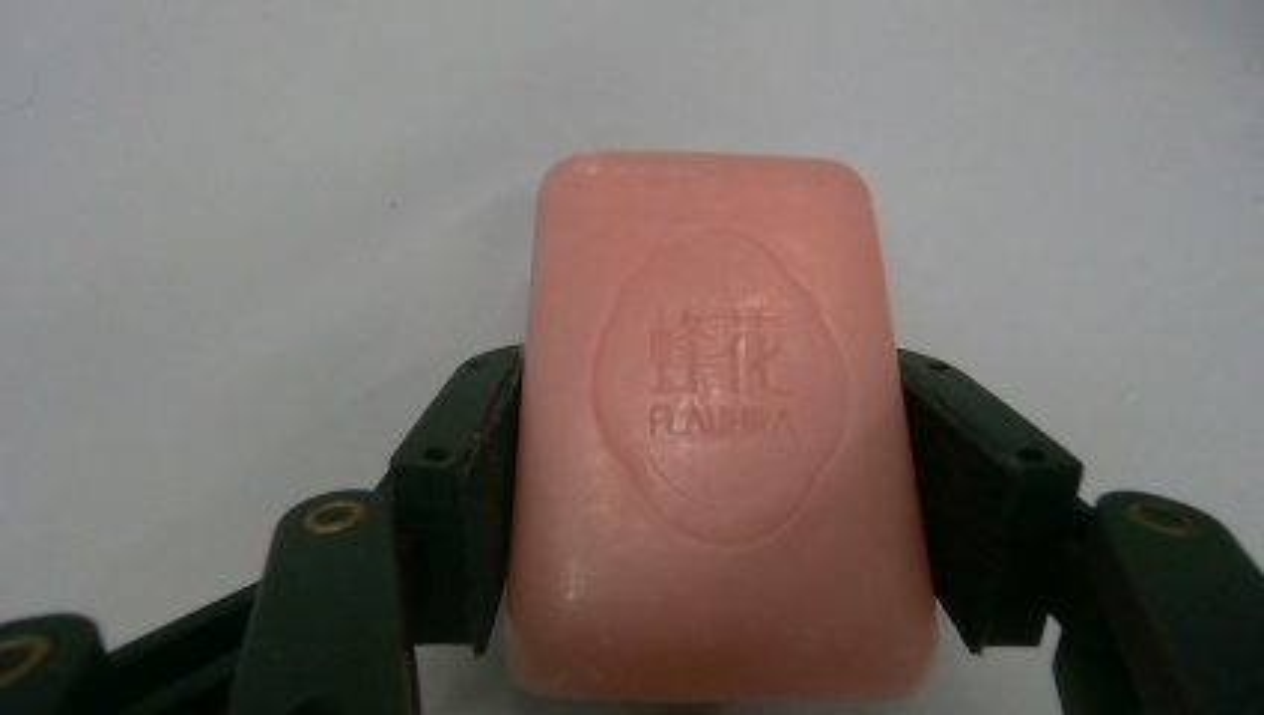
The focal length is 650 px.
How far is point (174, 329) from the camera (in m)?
0.115
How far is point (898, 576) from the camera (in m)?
0.076
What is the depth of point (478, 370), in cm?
8.7
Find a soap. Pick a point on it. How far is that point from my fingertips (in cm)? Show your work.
Where the fingertips would meet: pixel (687, 400), depth ≈ 11.4 cm
Soap: pixel (722, 573), depth ≈ 7.4 cm
Ahead = object depth − fingertip depth = 7.4 − 11.4 = -4.0 cm
Right of the fingertips ≈ 0.1 cm
Down from the fingertips ≈ 1.7 cm
Total distance = √(ahead² + right² + down²) = √((-4.0)² + 0.1² + 1.7²) = 4.3 cm
